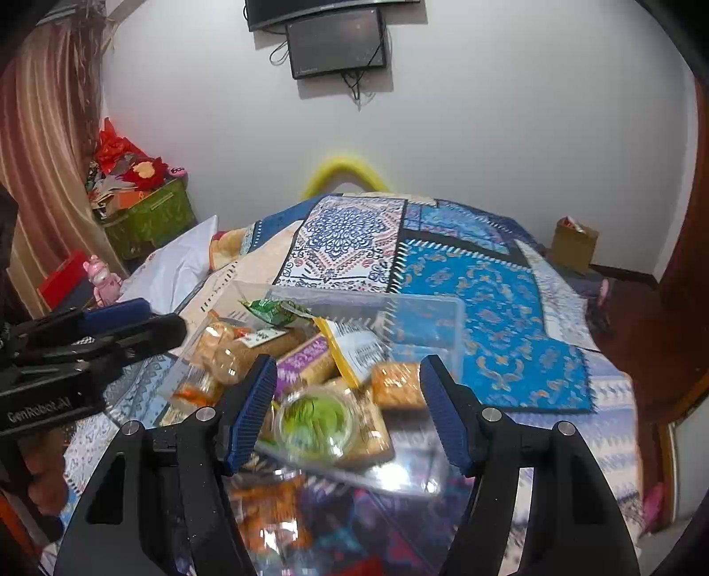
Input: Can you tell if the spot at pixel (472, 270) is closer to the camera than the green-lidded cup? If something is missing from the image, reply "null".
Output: No
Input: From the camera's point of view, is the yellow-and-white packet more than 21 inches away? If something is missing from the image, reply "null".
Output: No
